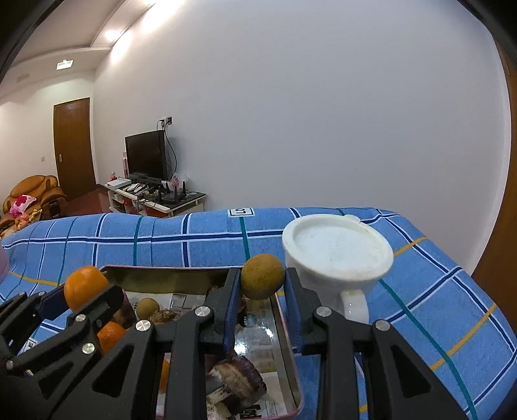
Left or right: which direction should I push the white mug located at (338, 255) to close its gap with the photo's centre line?
Left.
Suppose a robot must pull the white mug located at (338, 255), not push it, so it lines up with the image centre. Which side of the white mug located at (338, 255) should the gripper hold, right or left?
Left.
